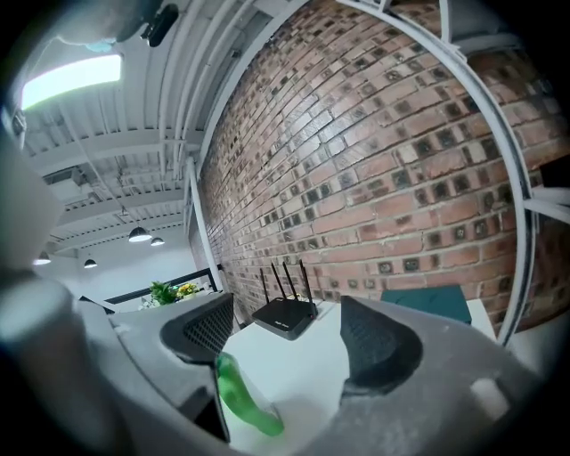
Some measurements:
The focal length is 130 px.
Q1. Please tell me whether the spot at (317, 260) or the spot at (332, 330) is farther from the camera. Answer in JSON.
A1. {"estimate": "spot at (317, 260)"}

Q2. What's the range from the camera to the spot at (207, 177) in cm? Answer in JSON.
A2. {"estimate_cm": 139.7}

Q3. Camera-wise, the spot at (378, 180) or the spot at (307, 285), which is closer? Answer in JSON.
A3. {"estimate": "spot at (378, 180)"}

